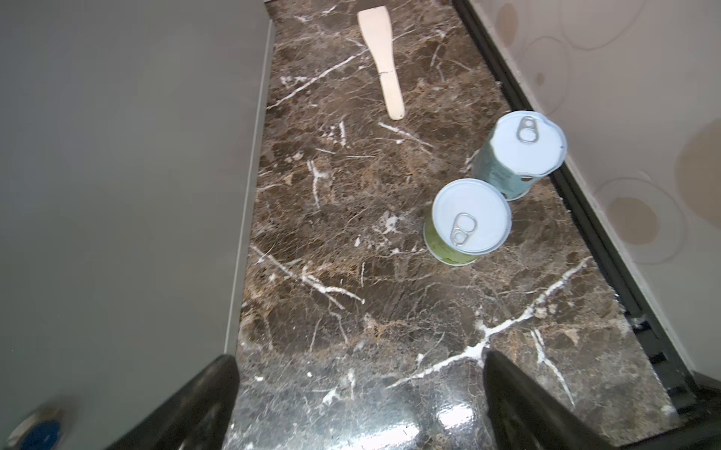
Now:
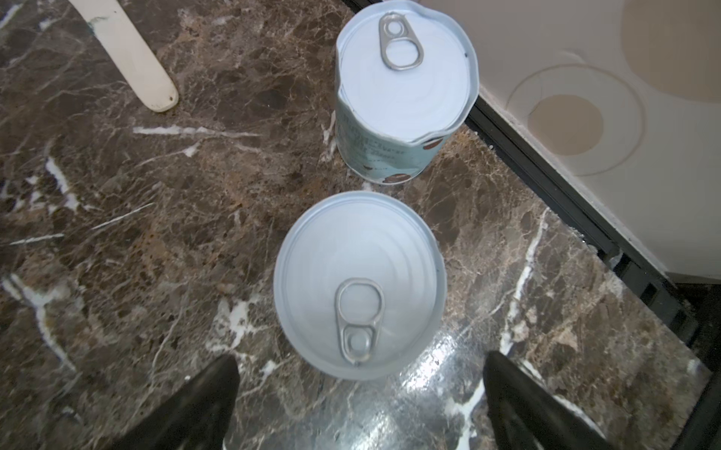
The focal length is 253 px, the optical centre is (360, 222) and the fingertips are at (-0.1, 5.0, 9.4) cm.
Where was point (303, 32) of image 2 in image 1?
[476, 106]
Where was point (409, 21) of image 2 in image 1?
[537, 123]
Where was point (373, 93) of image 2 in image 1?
[507, 146]
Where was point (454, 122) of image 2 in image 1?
[542, 173]
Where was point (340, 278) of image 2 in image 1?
[461, 210]
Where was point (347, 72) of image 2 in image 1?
[498, 133]
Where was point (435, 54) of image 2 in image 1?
[544, 141]
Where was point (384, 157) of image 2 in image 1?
[498, 178]
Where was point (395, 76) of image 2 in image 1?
[520, 143]
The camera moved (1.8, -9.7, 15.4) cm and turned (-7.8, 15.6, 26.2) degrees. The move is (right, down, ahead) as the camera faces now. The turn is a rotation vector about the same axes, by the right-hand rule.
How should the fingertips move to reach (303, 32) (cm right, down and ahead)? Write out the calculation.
Same point in image 1: (476, 106)
Lens distortion: small, but non-square pixels can throw off triangulation
Estimated depth ≈ 19.7 cm
Right of the camera ≈ -4.5 cm
Down from the camera ≈ -13.9 cm
From the fingertips = (right, down, depth) - fingertips = (-4.5, -13.9, 19.7) - (-0.1, 5.0, 9.4) = (-4.4, -18.9, 10.3) cm
If I closed now, would that point be between the fingertips? no
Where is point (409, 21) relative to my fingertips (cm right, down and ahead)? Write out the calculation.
Same point in image 1: (537, 123)
Lens distortion: small
Without the rotation = (537, 123) rotated by (7.8, -15.6, -26.2) degrees = (397, 44)
Parallax in y = 44 - 21 = 23 px
Pixels from centre = 44 - 222 = -178 px
Depth = (focal length · move down - pixels from centre · move ahead) / parallax = (253 · (-9.7) - (-178) · 15.4) / 23 = (-2454.1 - (-2741.2)) / 23 = 287.1 / 23 = 12.5 cm
Right of the camera ≈ 2.5 cm
Down from the camera ≈ -9.3 cm
From the fingertips = (right, down, depth) - fingertips = (2.5, -9.3, 12.5) - (-0.1, 5.0, 9.4) = (2.6, -14.3, 3.1) cm
If I closed now, would that point be between the fingertips? no
